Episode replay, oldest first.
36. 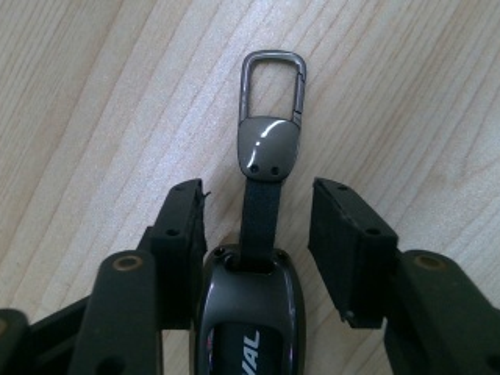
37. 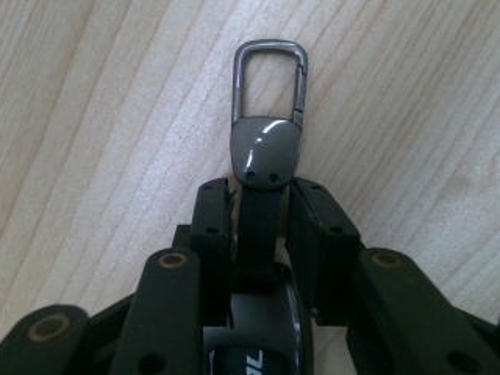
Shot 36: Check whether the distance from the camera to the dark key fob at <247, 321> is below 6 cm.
No

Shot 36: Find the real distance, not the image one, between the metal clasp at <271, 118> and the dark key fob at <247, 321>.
6.7 cm

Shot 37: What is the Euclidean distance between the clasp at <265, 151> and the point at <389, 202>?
Estimated: 4.8 cm.

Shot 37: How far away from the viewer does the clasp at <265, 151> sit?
Its depth is about 8.5 cm.

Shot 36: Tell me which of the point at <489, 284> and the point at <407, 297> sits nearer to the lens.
The nearer one is the point at <407, 297>.

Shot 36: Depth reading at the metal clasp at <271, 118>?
Estimated at 11.0 cm.

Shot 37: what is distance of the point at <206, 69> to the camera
Roughly 10.2 cm.

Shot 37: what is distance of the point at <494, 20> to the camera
I'd estimate 9.7 cm.

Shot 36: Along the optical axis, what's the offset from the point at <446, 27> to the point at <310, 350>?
About 2.2 cm further away.

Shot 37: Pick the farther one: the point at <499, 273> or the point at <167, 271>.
The point at <499, 273>, I'd say.

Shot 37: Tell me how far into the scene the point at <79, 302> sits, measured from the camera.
It's 12.2 cm away.

